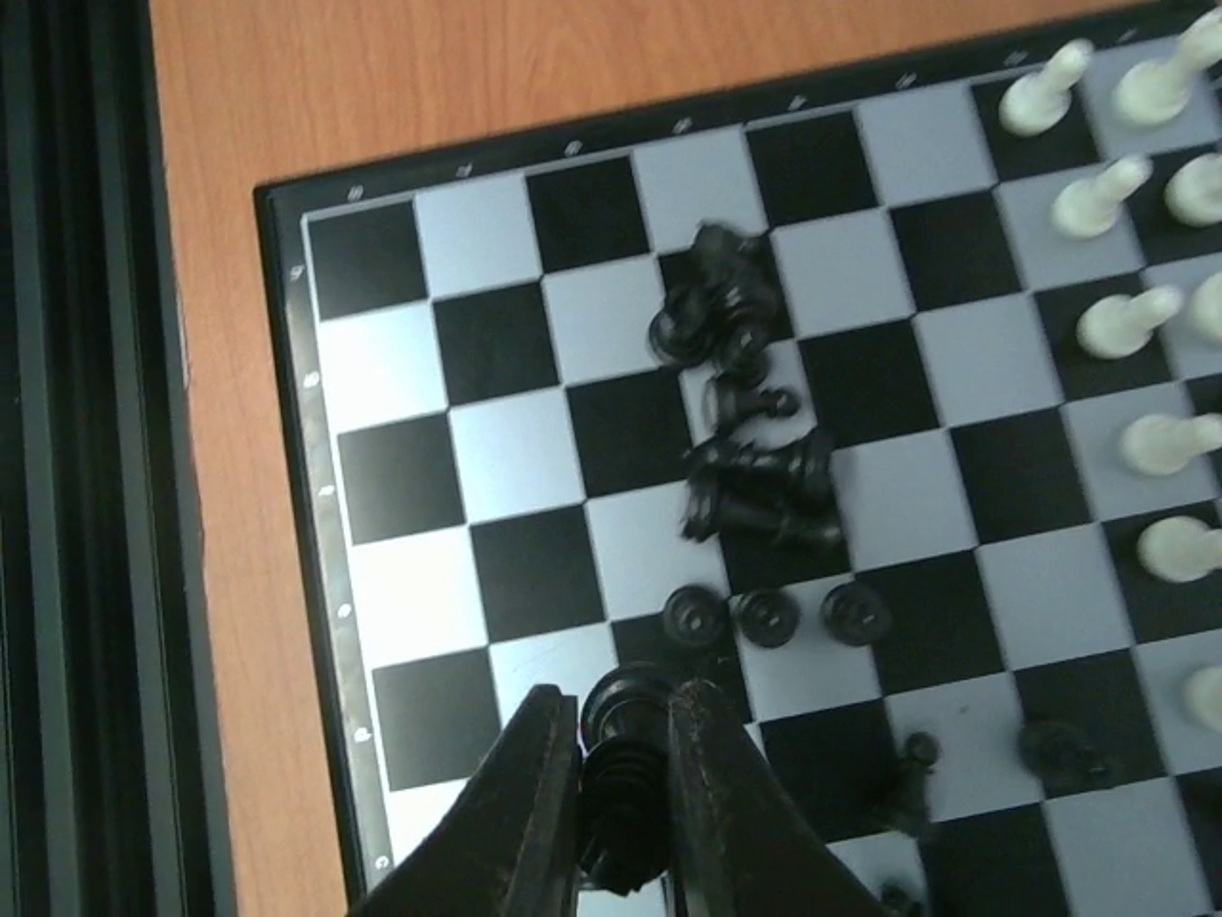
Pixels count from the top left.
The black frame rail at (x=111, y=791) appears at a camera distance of 22 cm.
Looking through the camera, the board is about 20 cm away.
